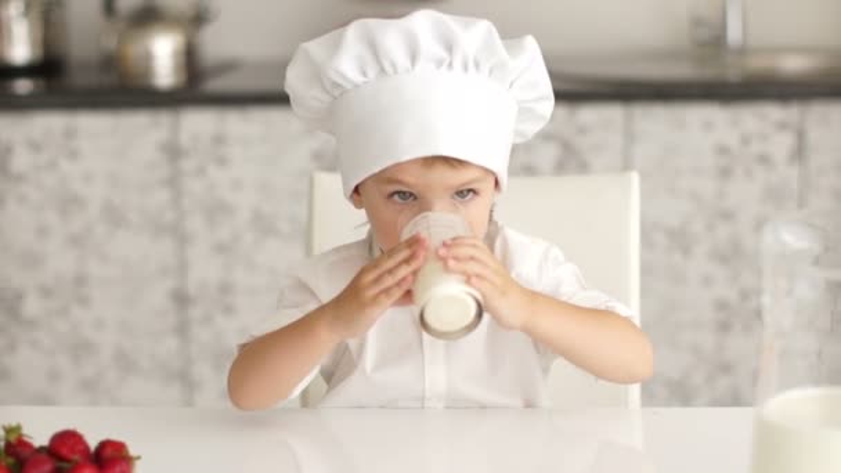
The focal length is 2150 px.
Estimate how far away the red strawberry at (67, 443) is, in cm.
185.5
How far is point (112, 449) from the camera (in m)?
1.862
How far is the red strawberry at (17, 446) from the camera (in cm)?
184.9
